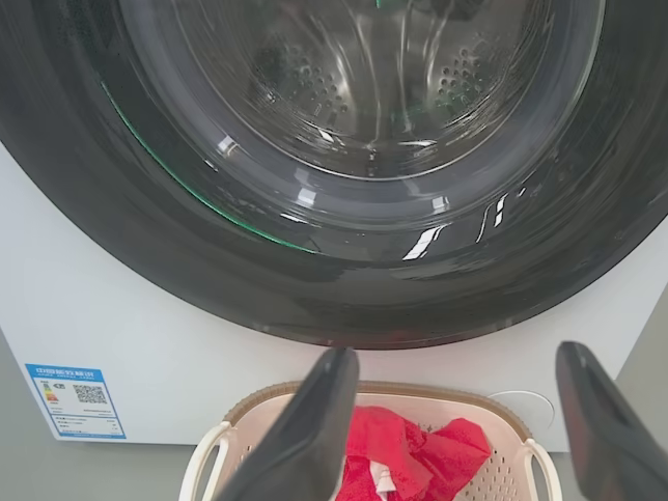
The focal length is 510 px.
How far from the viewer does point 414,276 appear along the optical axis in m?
0.419

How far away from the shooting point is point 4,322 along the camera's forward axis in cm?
49.3

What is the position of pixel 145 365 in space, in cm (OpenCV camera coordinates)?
(-17.1, 10.9, 50.8)

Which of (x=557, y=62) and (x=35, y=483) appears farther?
(x=35, y=483)

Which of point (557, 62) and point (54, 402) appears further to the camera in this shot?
point (54, 402)

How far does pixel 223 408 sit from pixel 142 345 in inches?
3.99

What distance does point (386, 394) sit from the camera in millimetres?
510

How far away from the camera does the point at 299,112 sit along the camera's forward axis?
0.428 m

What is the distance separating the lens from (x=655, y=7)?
0.307m

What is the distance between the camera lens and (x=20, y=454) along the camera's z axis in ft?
1.815

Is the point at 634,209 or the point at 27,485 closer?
the point at 634,209

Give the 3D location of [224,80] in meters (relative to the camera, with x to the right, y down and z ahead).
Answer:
(-0.077, -0.125, 0.419)

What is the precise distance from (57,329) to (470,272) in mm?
361

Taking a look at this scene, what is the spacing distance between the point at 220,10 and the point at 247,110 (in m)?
0.069

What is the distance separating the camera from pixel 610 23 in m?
0.330

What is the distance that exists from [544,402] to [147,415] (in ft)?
1.344

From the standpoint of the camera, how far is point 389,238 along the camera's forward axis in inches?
16.98

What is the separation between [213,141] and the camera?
1.410 ft

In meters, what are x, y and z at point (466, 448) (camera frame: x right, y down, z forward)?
(0.126, 0.193, 0.460)

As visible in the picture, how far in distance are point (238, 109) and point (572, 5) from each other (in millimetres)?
258

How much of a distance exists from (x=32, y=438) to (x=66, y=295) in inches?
8.02
